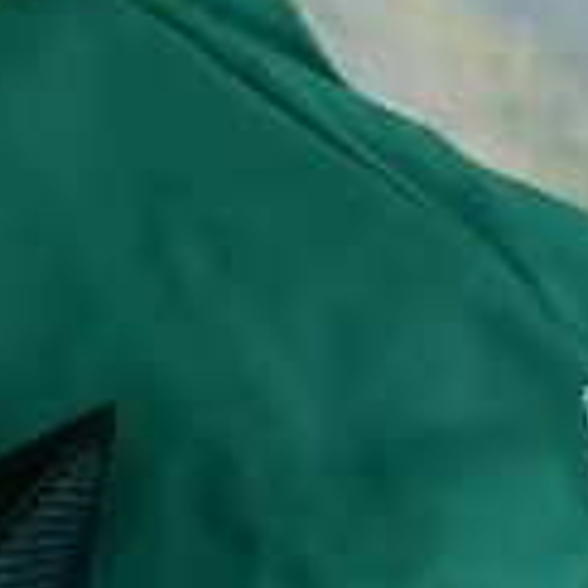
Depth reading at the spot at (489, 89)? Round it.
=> 14 in.
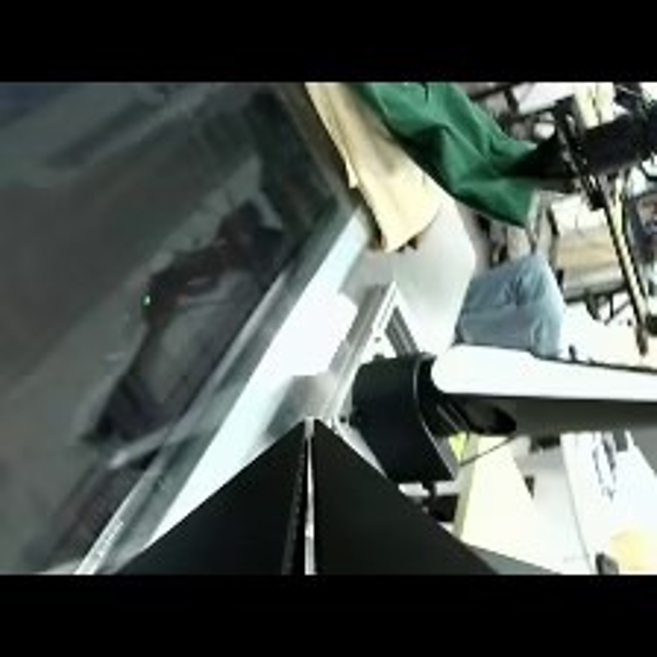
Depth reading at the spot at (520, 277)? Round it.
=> 92 in.
